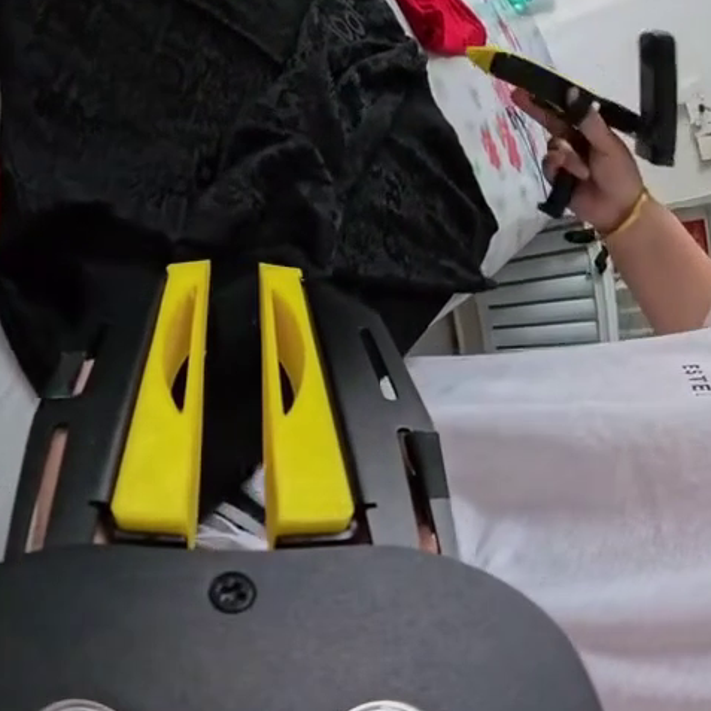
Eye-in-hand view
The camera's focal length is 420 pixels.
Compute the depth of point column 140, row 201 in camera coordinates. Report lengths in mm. I'd estimate 187 millimetres.
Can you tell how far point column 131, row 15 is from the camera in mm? Its depth is about 174 millimetres.
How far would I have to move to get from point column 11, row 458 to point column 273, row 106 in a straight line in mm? Around 277 millimetres, point to point.
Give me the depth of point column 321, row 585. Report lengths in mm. It's roughly 55 millimetres from the lens.
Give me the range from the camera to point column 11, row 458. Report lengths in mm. Roughly 143 millimetres from the viewpoint.
